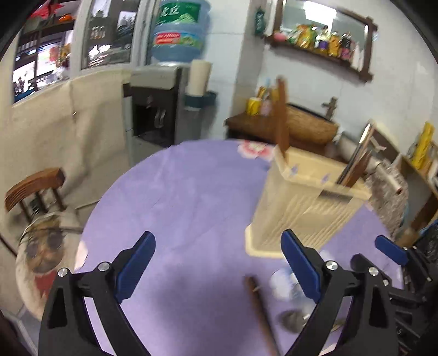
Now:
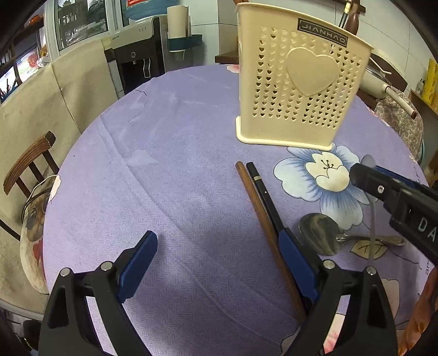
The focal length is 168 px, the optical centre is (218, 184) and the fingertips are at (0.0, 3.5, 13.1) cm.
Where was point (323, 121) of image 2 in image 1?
[314, 244]
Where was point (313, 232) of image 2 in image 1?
[290, 326]
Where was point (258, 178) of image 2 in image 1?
[258, 288]
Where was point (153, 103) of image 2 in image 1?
[173, 190]
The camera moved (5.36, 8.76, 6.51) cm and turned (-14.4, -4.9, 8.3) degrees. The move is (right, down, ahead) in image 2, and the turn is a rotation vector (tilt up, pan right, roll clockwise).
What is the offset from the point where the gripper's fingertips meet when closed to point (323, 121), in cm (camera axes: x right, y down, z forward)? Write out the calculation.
In image 1: (314, 244)
Lens distortion: too large to triangulate
Depth by eye: about 15.8 cm
Right of the camera: about 12.2 cm
Down from the camera: about -7.4 cm
Offset = (right, down, depth) - fingertips = (12.2, -7.4, 15.8) - (0.0, 3.5, 13.1) = (12.2, -10.9, 2.7) cm
Between the fingers? no
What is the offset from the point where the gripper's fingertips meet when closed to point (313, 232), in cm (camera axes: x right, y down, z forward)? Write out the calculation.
In image 1: (290, 326)
Lens distortion: too large to triangulate
Depth by eye: about 11.4 cm
Right of the camera: about 7.6 cm
Down from the camera: about 3.7 cm
Offset = (right, down, depth) - fingertips = (7.6, 3.7, 11.4) - (0.0, 3.5, 13.1) = (7.6, 0.2, -1.7) cm
Between the fingers? no
